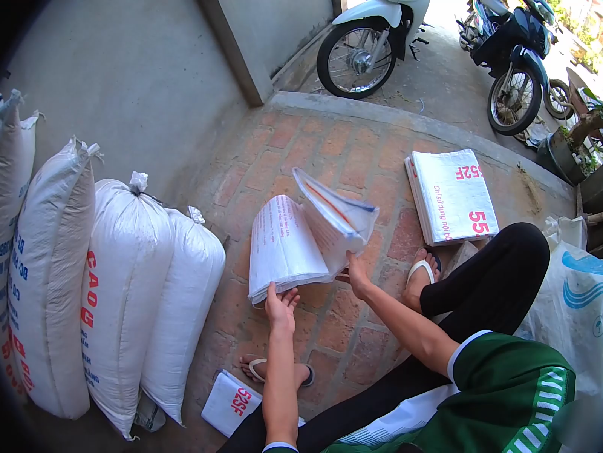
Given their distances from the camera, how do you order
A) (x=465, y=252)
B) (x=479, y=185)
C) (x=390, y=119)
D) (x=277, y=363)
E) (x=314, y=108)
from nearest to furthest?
1. (x=277, y=363)
2. (x=465, y=252)
3. (x=479, y=185)
4. (x=390, y=119)
5. (x=314, y=108)

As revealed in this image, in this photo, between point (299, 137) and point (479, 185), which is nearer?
point (479, 185)

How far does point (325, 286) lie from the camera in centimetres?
73.1

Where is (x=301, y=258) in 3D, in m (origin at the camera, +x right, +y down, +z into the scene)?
(0.000, 0.085, 0.610)

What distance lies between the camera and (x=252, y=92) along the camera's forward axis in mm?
1003

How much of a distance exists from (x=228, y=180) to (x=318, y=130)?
450 mm

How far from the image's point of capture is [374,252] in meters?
0.737

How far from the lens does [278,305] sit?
508 mm

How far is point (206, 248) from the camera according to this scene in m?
0.625

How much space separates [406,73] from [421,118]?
0.831 m

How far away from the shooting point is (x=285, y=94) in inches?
42.32

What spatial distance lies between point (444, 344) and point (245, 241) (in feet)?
2.373

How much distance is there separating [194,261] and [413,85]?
1662mm

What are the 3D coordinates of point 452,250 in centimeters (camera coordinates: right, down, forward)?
(51.9, 8.5, 67.6)

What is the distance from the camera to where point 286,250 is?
63.5 centimetres

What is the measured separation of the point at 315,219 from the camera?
0.787m

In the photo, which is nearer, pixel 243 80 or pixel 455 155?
pixel 455 155

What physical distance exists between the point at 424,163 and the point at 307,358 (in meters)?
0.771

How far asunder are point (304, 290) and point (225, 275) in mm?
304

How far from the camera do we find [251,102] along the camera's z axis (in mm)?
1061

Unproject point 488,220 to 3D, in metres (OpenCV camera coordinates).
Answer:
(0.634, -0.021, 0.598)

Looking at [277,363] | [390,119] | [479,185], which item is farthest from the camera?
[390,119]
